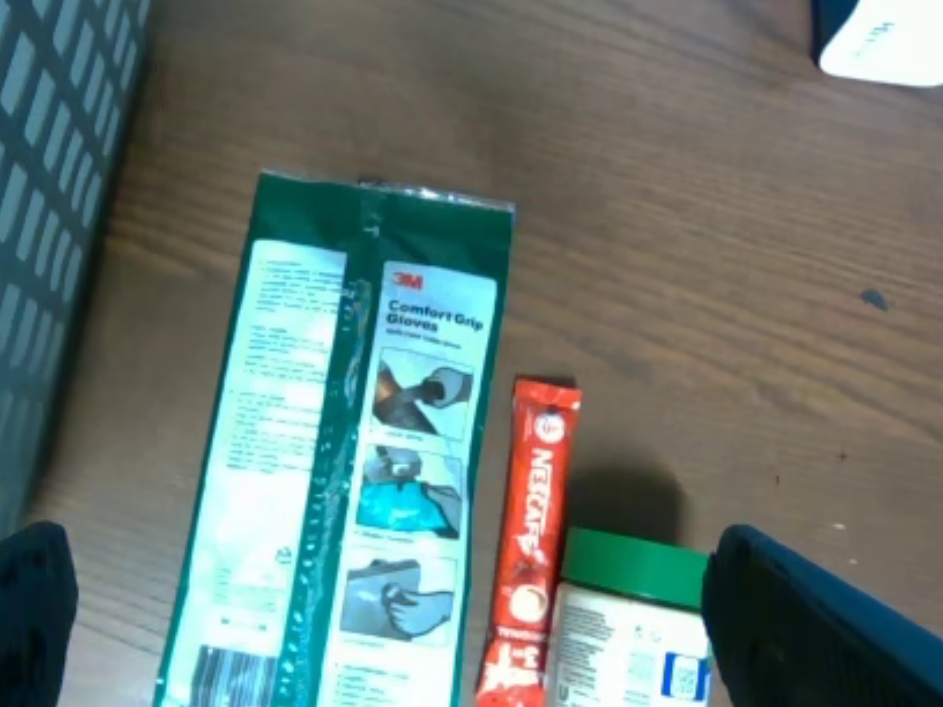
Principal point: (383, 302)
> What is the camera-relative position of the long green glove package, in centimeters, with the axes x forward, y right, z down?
(34.2, -2.9, 14.1)
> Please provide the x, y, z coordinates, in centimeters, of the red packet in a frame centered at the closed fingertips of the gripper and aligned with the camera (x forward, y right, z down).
(28.4, 8.3, 1.9)
